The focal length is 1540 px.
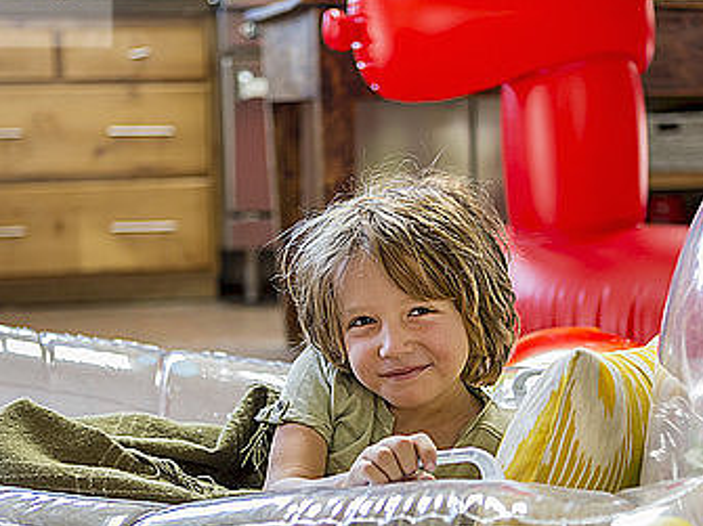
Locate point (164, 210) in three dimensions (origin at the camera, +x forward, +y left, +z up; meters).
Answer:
(4.23, 0.51, 0.14)

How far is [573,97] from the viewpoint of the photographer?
1.97 meters

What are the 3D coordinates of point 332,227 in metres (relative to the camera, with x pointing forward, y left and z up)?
(1.22, 0.01, 0.03)

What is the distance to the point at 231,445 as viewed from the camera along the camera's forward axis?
1360 mm

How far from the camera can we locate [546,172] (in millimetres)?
1997

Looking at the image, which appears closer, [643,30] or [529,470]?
[529,470]

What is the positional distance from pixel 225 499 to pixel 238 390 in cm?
65

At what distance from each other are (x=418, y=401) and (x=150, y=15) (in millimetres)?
3139

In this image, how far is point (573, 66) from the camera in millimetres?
1963

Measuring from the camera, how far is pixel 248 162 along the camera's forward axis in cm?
417

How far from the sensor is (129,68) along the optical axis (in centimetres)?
419

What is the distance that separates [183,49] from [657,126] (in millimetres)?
1601

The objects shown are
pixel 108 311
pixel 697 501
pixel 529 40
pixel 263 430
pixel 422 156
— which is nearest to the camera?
pixel 697 501

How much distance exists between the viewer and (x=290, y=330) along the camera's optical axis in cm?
286

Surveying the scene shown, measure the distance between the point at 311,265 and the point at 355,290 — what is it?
0.17 feet

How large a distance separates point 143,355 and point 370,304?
575 mm

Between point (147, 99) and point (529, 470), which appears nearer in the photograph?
point (529, 470)

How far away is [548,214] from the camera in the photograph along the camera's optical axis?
2001 millimetres

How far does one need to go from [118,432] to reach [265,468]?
188mm

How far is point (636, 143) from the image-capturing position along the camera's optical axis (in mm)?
2024

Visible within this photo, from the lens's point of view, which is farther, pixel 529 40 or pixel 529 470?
pixel 529 40

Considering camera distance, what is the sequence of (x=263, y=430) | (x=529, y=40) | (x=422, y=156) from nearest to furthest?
1. (x=263, y=430)
2. (x=529, y=40)
3. (x=422, y=156)

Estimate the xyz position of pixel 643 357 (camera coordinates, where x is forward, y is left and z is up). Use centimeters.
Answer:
(113, -22, -7)
